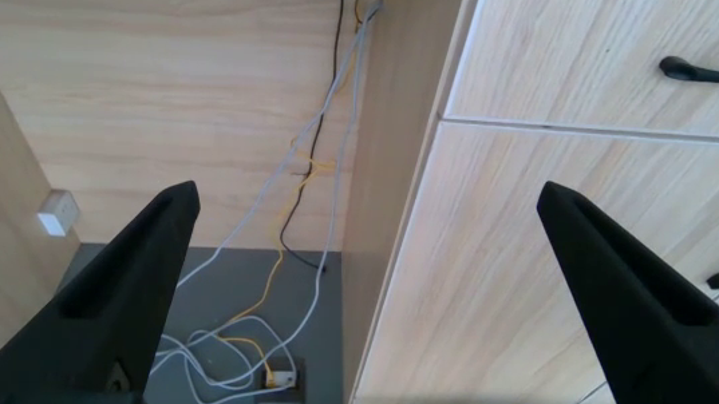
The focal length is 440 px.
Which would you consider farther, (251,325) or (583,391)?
(251,325)

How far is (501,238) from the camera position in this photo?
501 millimetres

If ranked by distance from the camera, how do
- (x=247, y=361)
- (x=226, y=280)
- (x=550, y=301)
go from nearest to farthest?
(x=550, y=301)
(x=247, y=361)
(x=226, y=280)

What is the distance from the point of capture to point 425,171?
430mm

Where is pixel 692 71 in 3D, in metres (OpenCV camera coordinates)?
(0.240, -0.094, 0.352)

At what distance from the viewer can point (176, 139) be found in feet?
3.335

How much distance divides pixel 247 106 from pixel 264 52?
12.9 centimetres

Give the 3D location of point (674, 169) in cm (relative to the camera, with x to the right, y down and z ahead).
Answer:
(28.3, -2.9, 43.4)

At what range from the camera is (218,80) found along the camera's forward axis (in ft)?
3.017

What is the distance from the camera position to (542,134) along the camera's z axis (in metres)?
0.402

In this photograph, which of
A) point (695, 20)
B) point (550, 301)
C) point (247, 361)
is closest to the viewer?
point (695, 20)

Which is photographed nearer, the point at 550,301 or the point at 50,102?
the point at 550,301

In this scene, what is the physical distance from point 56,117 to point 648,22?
3.463ft

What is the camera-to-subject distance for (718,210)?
474 mm

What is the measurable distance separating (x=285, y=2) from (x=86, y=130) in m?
0.534

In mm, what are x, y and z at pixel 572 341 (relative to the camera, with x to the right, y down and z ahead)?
(301, 201, 664)

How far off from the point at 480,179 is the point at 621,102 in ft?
0.418

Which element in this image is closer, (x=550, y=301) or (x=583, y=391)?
(x=550, y=301)

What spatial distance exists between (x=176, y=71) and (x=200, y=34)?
0.327ft

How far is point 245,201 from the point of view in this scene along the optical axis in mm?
1151

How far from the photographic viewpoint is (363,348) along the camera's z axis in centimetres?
70.5

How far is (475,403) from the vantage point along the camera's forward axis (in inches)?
32.84

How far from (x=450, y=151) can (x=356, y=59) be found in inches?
20.50
